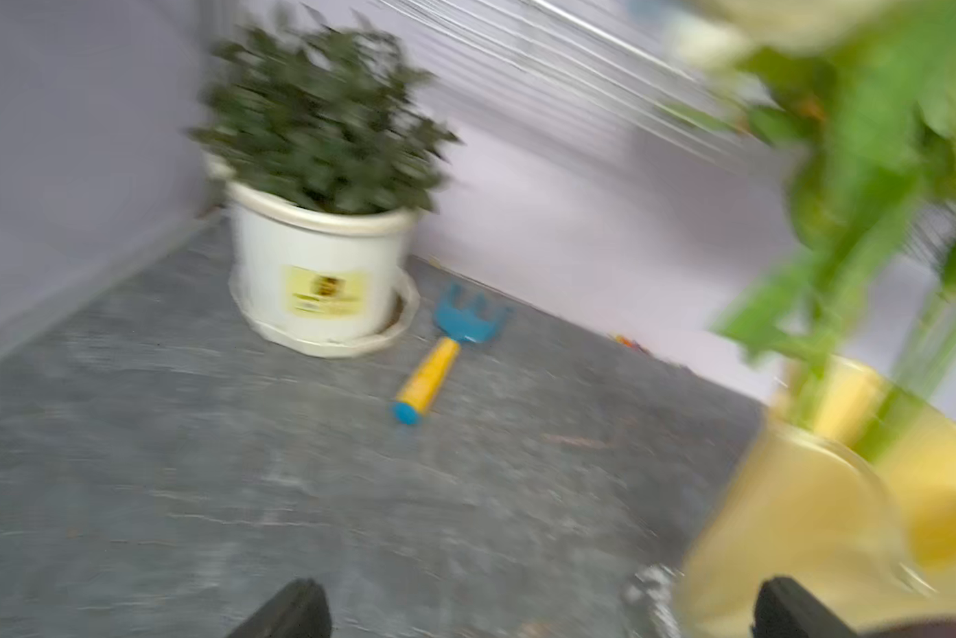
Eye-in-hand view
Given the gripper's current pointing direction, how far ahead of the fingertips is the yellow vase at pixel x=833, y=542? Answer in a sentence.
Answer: Moving straight along its axis, the tool tip reaches the level of the yellow vase at pixel x=833, y=542 after 9.5 cm.
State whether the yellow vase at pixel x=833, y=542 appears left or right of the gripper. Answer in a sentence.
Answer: With respect to the fingers, the yellow vase at pixel x=833, y=542 is located on the right.
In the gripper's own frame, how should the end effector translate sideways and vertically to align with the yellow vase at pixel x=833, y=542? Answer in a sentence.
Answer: Move the gripper 14.4 cm to the right and 9.3 cm down.
